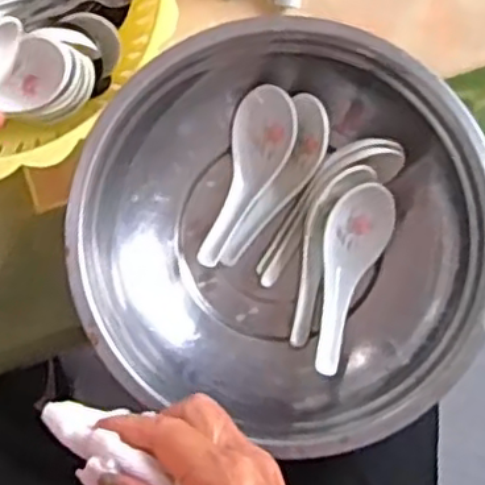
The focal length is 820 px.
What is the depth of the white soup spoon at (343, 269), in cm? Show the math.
Edge pixels: (386, 188), (314, 367)
Physical size across the line of sight ≈ 12.7 cm
Size in pixels = √((386 - 314)² + (367 - 188)²) = 193 px
Depth = focal length · physical size / size in pixels = 820 · 12.7 / 193 = 54.0 cm
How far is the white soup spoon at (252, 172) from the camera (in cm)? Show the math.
Edge pixels: (262, 84), (215, 266)
Physical size across the line of sight ≈ 12.5 cm
Size in pixels = √((262 - 215)² + (266 - 84)²) = 188 px
Depth = focal length · physical size / size in pixels = 820 · 12.5 / 188 = 54.5 cm
